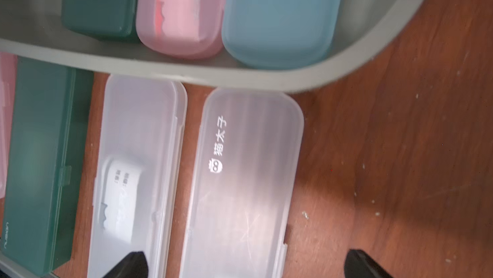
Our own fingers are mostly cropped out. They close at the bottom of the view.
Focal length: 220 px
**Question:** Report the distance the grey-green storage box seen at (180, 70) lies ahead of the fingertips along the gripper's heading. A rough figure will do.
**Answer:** 5 cm

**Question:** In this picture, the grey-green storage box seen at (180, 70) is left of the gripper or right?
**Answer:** left

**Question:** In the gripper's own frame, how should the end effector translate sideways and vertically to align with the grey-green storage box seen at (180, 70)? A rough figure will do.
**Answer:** left 4 cm, up 7 cm

